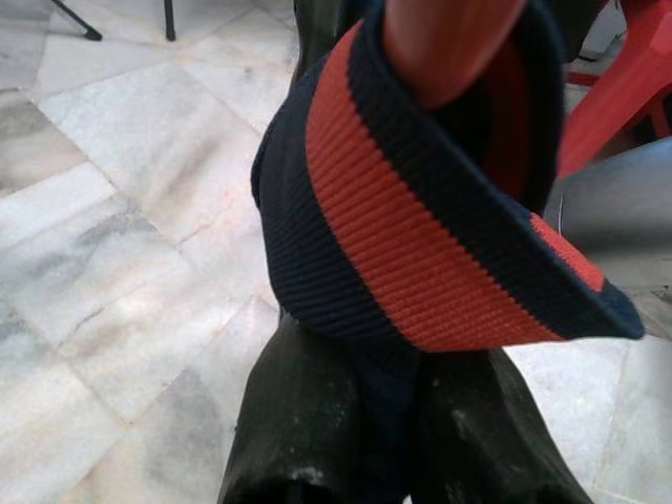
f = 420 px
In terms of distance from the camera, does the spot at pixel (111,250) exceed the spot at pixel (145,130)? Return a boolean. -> False
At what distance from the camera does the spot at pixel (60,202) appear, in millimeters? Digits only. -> 836
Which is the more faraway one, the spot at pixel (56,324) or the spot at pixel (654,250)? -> spot at pixel (56,324)
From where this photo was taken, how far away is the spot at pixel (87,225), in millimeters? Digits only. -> 817
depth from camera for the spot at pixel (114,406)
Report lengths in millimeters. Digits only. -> 679
